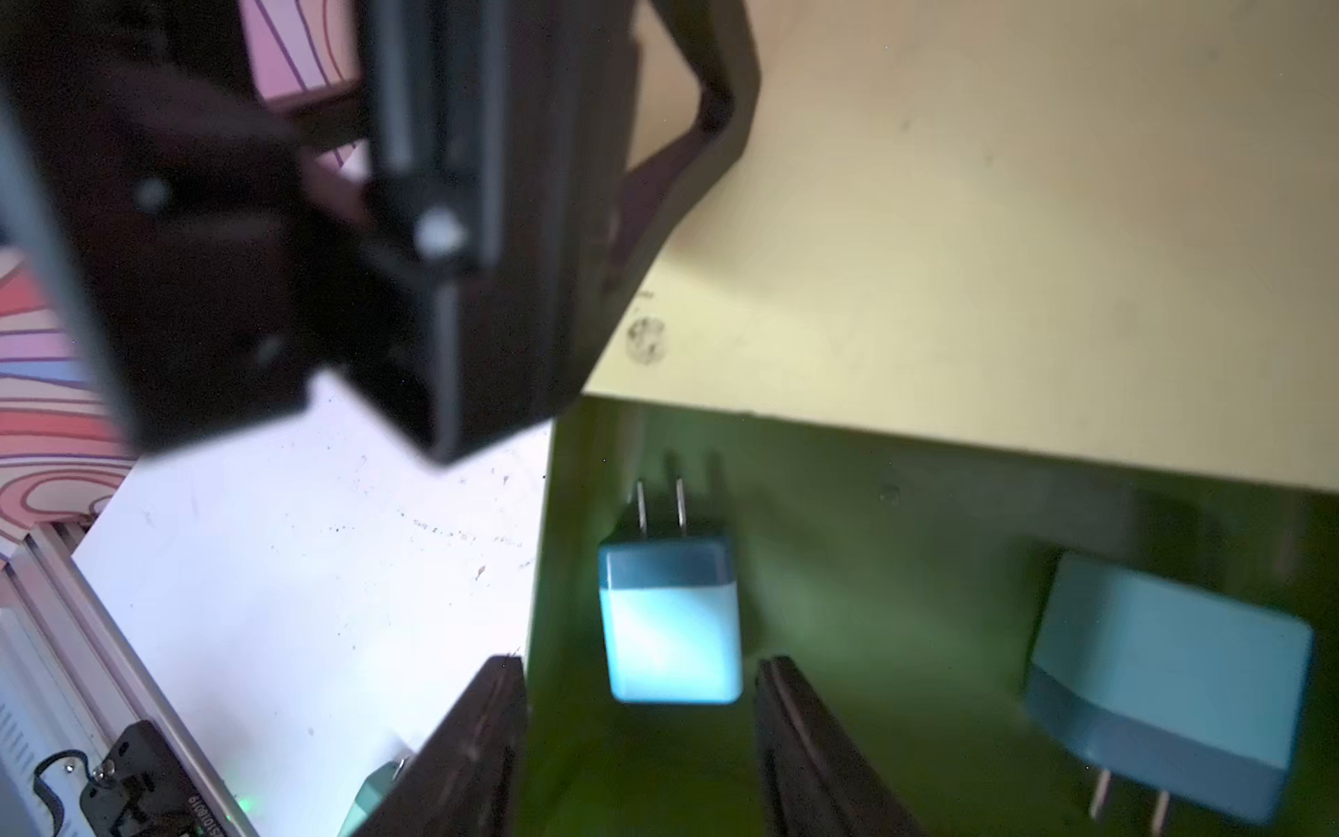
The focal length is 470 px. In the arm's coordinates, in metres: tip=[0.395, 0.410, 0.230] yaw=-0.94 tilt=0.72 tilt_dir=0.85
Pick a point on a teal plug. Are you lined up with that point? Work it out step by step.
Teal plug: pixel (669, 623)
Where the gripper would land if lowered straight down: (681, 641)
Offset right in the image ≈ -0.004 m
Offset up in the image ≈ 0.005 m
Image right, in the arm's axes = (cos(yaw), sin(yaw)) = (cos(-0.94), sin(-0.94)) = (0.590, -0.808)
Image up, in the arm's axes = (-sin(yaw), cos(yaw)) = (0.808, 0.590)
Move = offset right × image right + offset up × image up = -0.004 × (0.590, -0.808) + 0.005 × (0.808, 0.590) = (0.002, 0.006) m
Target = tip + move = (0.395, 0.410) + (0.002, 0.006) = (0.397, 0.416) m
Length of the move = √(0.002² + 0.006²) = 0.006 m
Lined up (within 0.02 m)? 0.006 < 0.02, so yes
